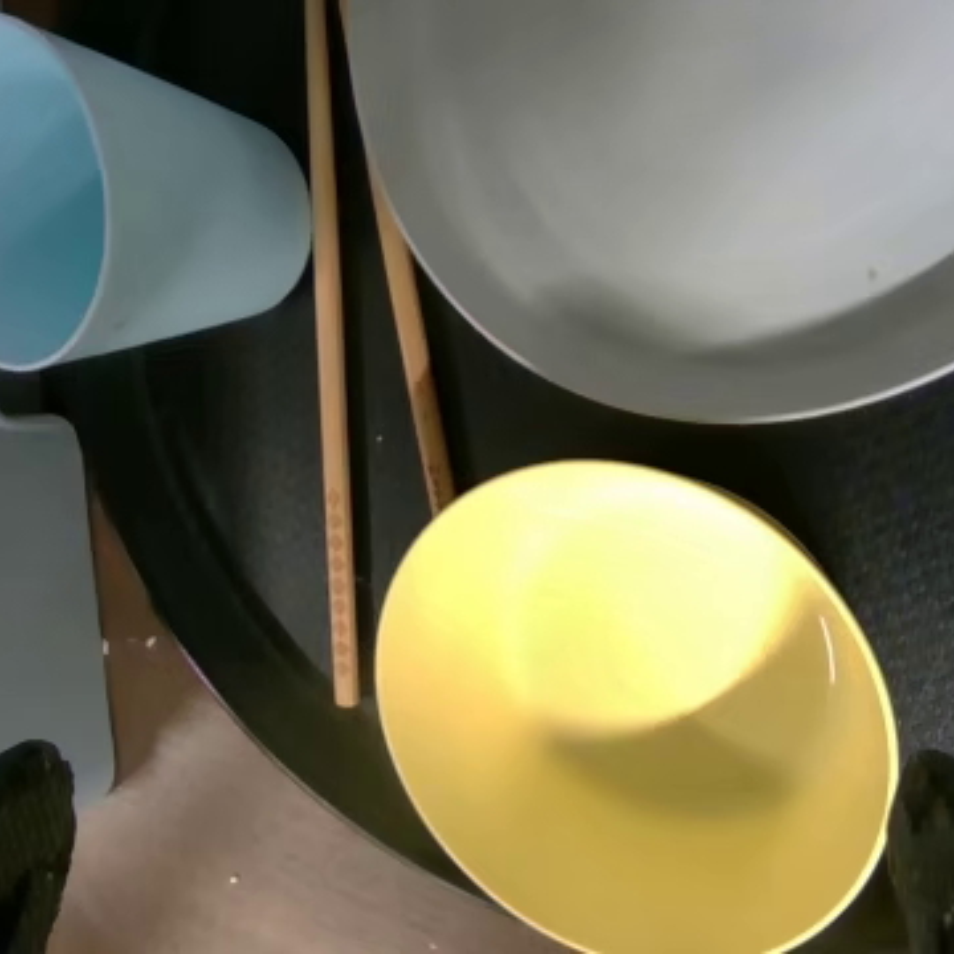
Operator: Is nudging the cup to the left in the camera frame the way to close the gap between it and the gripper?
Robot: no
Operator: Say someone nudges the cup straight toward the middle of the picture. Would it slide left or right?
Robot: right
